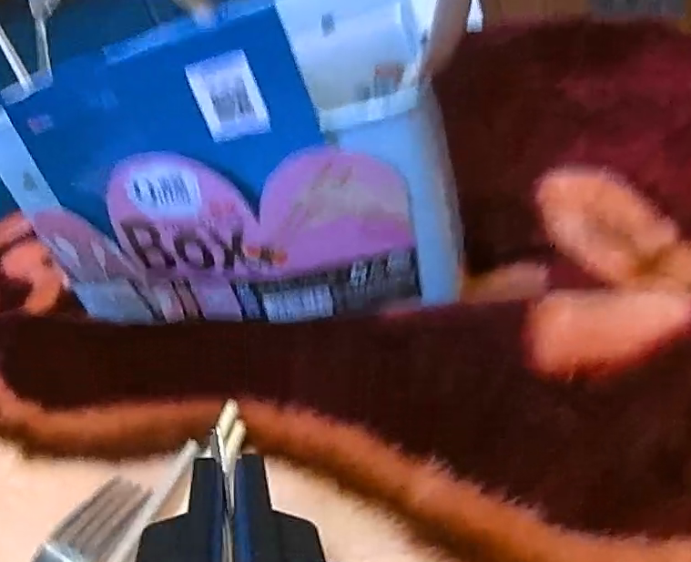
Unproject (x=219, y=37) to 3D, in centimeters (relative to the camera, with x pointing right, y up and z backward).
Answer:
(-3.3, 7.2, -15.0)

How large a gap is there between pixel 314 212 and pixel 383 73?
0.07m

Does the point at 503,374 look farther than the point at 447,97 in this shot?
No

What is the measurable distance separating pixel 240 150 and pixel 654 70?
0.942 feet

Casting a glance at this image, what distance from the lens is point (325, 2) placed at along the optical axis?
20.0 centimetres

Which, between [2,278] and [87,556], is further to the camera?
[2,278]

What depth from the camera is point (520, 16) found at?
4.145 ft

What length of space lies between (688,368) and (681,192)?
0.10 m

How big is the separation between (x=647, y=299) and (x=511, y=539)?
0.326 ft

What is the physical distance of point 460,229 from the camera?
239mm

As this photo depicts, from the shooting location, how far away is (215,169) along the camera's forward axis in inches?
6.99

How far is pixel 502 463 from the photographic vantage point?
0.15 meters

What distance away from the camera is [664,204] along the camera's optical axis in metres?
0.22

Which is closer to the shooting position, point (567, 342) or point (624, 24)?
point (567, 342)

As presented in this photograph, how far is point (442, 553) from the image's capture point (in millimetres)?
133

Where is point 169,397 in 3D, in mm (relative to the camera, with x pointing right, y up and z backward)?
(-65, -44, -198)

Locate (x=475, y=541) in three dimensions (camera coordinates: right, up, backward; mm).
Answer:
(37, -66, -133)

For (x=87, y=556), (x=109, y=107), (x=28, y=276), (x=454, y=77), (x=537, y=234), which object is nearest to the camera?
(x=87, y=556)

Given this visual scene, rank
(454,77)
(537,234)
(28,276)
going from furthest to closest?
(454,77) > (28,276) > (537,234)

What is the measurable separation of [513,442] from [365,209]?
0.09 m

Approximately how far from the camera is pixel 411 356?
18.7 centimetres

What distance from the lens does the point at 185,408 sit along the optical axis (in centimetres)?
19.2

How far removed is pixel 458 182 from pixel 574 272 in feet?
0.24
